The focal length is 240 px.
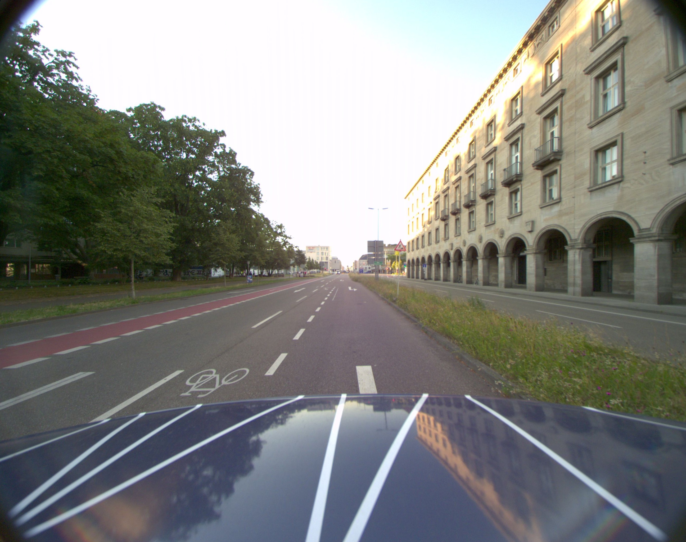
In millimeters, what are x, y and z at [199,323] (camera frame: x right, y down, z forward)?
(-5013, 1704, 8327)

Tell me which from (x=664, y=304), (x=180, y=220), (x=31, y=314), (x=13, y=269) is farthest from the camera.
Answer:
(x=13, y=269)

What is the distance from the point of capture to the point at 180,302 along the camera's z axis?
14.7 meters

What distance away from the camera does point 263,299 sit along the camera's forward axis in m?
15.0

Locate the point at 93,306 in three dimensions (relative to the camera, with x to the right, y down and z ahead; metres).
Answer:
(-12.96, 1.69, 12.47)

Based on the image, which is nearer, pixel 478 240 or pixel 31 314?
pixel 31 314

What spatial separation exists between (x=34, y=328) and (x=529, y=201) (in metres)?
28.7

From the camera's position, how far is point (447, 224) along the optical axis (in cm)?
3562

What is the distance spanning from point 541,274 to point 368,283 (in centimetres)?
1360

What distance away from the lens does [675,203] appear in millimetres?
10684

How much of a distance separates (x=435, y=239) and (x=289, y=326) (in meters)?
37.2

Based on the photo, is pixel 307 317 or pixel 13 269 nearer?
pixel 307 317

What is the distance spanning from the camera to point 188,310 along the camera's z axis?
11.3 m

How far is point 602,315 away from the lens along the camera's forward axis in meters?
10.0

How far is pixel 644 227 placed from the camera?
464 inches

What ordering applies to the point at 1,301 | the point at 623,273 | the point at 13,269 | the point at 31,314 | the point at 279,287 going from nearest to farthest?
the point at 31,314, the point at 1,301, the point at 623,273, the point at 279,287, the point at 13,269

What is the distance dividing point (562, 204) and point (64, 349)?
24.7 meters

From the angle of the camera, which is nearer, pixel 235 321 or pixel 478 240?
pixel 235 321

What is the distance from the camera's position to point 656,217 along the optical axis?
1136 cm

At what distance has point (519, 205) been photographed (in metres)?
20.8

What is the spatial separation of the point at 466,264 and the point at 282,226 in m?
44.9

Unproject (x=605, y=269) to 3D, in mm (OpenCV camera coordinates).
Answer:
(18961, -315, 17480)

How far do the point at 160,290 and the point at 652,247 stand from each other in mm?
32490
